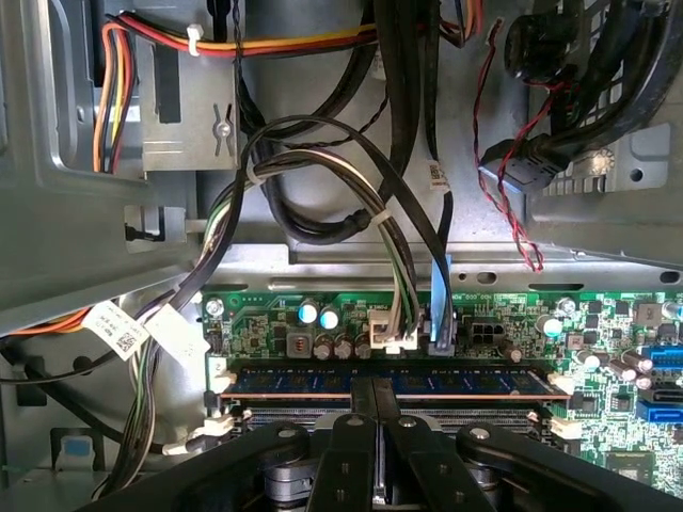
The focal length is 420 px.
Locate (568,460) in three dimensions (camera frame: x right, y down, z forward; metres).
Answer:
(0.052, 0.046, 0.095)

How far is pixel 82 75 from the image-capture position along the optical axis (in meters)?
0.180

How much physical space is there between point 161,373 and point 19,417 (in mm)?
78

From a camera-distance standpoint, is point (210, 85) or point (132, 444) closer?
point (210, 85)

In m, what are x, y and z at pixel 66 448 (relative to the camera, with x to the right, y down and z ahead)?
(-0.140, 0.095, 0.211)

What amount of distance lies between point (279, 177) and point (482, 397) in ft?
0.430

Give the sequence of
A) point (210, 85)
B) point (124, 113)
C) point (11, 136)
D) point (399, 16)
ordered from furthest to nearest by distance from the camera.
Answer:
point (124, 113)
point (210, 85)
point (399, 16)
point (11, 136)

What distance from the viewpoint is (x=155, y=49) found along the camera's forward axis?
0.450ft

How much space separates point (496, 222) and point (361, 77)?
3.64 inches

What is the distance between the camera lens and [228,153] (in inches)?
5.56

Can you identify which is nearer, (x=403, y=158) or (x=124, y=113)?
(x=403, y=158)

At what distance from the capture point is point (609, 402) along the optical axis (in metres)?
0.191

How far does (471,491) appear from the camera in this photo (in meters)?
0.079

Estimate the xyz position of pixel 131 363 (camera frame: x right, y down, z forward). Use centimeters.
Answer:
(-9.4, 4.6, 18.8)

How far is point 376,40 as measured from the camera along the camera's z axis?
138 millimetres

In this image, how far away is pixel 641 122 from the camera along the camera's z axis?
0.108m

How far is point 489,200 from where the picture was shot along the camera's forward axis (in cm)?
19.6

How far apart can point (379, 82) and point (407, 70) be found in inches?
2.61

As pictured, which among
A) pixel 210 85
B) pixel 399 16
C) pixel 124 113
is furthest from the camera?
pixel 124 113

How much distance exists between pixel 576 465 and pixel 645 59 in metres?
0.095

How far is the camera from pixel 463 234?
0.653ft

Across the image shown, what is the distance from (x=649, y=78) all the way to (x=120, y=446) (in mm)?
254

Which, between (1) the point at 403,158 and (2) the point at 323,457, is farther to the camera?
(1) the point at 403,158
